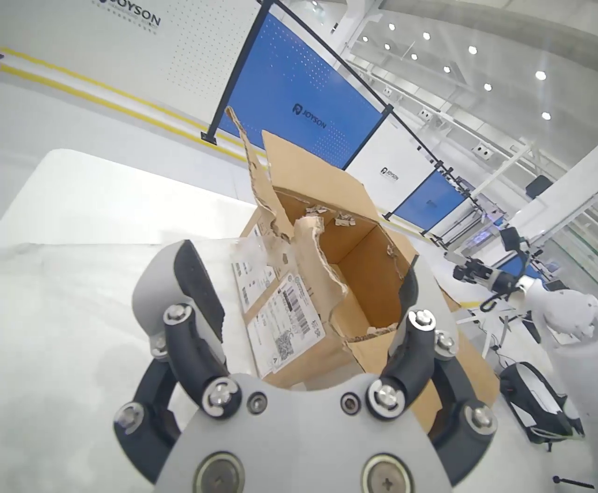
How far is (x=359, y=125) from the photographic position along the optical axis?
2.369m

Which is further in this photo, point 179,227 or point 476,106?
point 476,106

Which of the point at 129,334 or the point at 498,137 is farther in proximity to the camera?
the point at 498,137

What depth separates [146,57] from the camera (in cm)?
144.7

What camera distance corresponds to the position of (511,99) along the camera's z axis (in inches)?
268.05

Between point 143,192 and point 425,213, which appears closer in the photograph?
point 143,192

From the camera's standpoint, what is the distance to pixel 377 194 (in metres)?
3.285

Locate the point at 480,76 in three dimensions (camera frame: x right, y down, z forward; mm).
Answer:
(6174, -6038, 7261)

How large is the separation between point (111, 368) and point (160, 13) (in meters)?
2.091

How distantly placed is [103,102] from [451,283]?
4.699 m

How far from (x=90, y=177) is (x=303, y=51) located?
203.7cm

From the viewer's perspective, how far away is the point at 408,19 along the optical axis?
308.21 inches

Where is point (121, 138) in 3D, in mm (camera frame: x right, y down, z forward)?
(-1162, -688, 1347)

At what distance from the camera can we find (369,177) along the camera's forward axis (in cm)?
298.3

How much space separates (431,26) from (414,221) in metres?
8.701

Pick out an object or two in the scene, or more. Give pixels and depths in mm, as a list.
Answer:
- box (360, 248): 549 mm

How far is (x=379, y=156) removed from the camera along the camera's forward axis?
277.4 centimetres

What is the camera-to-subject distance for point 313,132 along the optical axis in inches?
89.56
